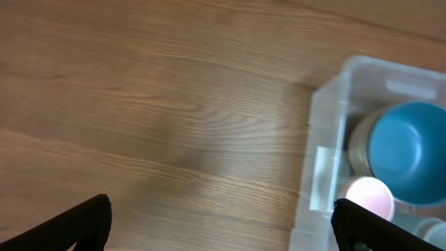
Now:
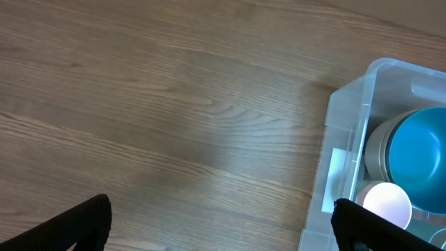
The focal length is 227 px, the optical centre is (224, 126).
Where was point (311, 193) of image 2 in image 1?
[298, 192]
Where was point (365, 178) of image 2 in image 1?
[351, 174]
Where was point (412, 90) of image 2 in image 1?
[389, 87]
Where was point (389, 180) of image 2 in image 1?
[371, 174]
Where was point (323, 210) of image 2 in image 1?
[311, 208]
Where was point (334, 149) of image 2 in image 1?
[319, 147]
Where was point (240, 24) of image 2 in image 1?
[220, 29]
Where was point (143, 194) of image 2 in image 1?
[132, 202]
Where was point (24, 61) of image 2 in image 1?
[5, 74]
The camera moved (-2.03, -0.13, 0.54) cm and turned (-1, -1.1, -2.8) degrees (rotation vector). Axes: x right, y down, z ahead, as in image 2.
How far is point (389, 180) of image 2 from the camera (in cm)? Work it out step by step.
In image 1: (371, 174)
Lens distortion: small
With the camera's turn undone = (371, 174) rotated by (1, 1.1, 2.8) degrees = (374, 178)
Disparity in x = 374 - 389 = -15 px
Pixels from centre = 374 - 224 = 150 px
Depth = (focal length * move right - pixels from centre * move ahead) / disparity = (227 * (-2.03) - 150 * 0.54) / (-15) = (-460.81 - 81) / (-15) = -541.81 / (-15) = 36.1 cm
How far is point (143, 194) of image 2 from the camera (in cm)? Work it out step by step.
In image 1: (132, 202)
Lens distortion: small
With the camera's turn undone = (132, 202) rotated by (1, 1.1, 2.8) degrees = (134, 193)
Disparity in x = 134 - 143 = -9 px, too small to triangulate
Depth ~ 41.7 cm
